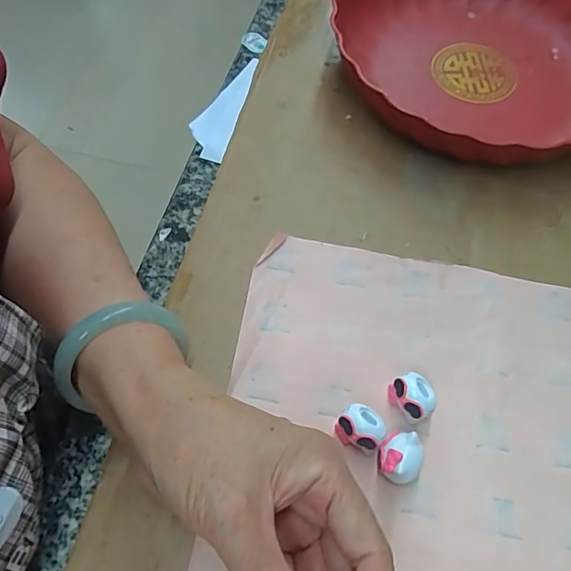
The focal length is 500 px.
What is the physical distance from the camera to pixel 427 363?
0.976 feet

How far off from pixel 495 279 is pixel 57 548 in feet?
0.97

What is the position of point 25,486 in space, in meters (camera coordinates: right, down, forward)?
(-0.111, 0.086, 0.214)

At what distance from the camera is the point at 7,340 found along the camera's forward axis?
0.21 metres

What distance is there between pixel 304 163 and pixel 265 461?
0.806ft

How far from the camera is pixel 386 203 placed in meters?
0.36

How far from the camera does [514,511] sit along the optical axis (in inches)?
10.41

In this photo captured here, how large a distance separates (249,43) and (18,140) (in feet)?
0.74

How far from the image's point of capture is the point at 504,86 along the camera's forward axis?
40.9cm

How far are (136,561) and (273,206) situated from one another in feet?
0.76

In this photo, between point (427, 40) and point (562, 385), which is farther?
point (427, 40)

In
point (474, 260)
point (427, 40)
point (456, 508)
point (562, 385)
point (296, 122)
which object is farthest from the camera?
point (427, 40)

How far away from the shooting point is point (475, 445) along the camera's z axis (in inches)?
10.97

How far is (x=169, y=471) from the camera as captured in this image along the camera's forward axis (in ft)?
0.62

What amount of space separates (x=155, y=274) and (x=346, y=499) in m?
0.20

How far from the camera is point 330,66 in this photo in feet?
1.38

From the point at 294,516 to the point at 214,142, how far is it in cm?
27.2

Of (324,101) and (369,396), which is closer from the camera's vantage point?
(369,396)

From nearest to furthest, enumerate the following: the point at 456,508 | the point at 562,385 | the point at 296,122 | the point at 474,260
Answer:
the point at 456,508, the point at 562,385, the point at 474,260, the point at 296,122

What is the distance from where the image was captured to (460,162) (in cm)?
36.9

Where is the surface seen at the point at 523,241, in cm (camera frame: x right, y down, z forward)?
(16.6, -3.1, 34.8)

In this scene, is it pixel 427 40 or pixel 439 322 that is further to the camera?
pixel 427 40

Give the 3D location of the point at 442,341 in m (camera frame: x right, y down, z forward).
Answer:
(0.095, 0.034, 0.303)
